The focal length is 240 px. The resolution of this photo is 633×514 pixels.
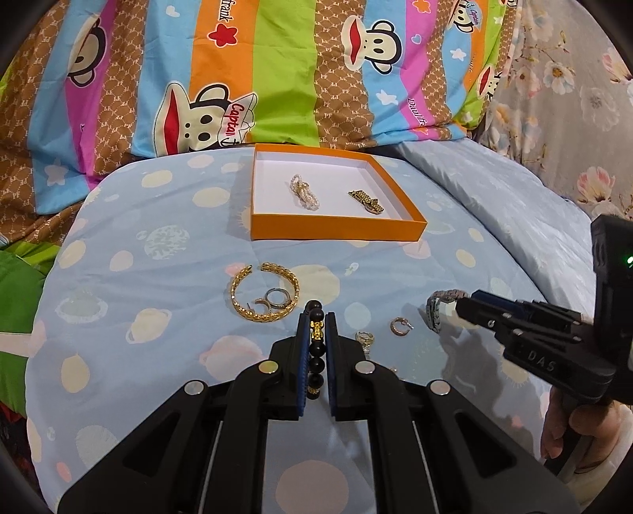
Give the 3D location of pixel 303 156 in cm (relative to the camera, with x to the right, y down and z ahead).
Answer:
(-2.2, -17.3, 39.5)

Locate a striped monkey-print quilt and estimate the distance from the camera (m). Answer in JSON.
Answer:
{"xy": [277, 71], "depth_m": 0.404}

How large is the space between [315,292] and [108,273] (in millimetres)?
211

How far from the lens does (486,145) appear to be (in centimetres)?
92.5

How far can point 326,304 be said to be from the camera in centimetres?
20.7

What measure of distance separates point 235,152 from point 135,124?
0.233 metres

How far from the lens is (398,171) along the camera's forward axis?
1.519 ft

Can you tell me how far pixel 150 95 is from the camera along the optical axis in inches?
12.29

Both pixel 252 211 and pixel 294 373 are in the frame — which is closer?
pixel 294 373

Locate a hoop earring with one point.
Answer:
[400,326]

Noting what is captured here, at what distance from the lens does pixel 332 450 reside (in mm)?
123

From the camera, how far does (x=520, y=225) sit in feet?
1.173

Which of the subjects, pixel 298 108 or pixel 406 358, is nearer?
pixel 406 358

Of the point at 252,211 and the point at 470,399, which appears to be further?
the point at 252,211

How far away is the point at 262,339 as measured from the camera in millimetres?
174

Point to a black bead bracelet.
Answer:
[317, 348]

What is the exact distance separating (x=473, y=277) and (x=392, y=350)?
0.172 m

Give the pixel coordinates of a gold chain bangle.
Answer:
[263,293]

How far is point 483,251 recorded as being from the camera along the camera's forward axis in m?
0.316

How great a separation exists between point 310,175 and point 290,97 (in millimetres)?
226

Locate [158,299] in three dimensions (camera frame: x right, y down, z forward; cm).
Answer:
(-13.6, 3.7, 17.6)

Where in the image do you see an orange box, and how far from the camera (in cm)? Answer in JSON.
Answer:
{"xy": [336, 231], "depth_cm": 26.1}
